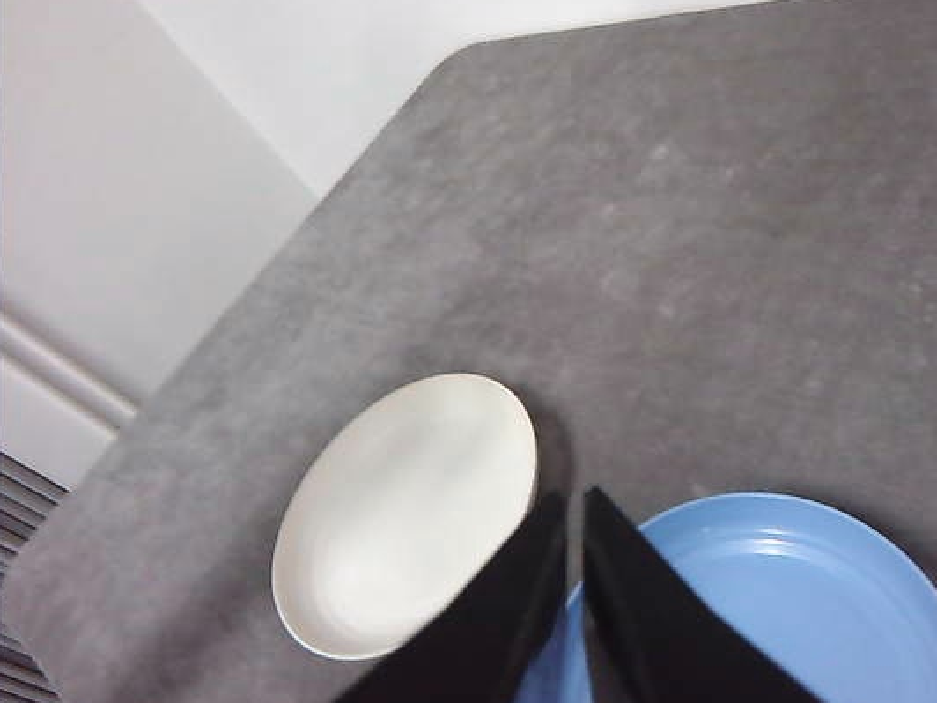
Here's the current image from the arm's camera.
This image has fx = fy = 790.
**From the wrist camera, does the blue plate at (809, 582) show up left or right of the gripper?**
right

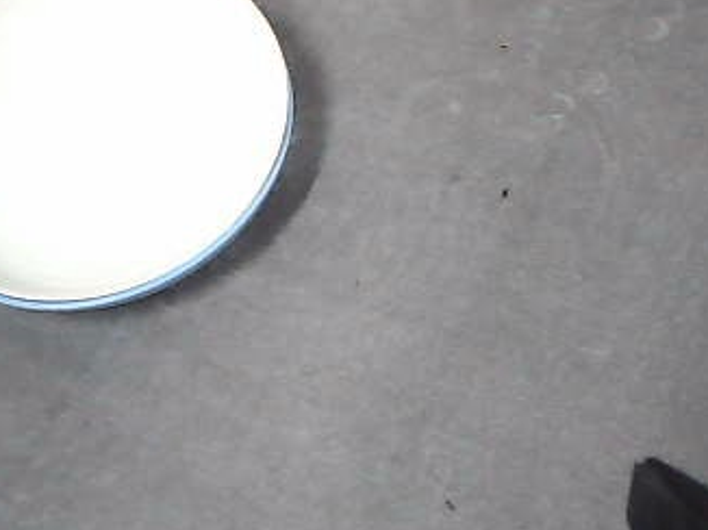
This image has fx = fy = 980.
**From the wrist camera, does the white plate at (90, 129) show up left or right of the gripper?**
left

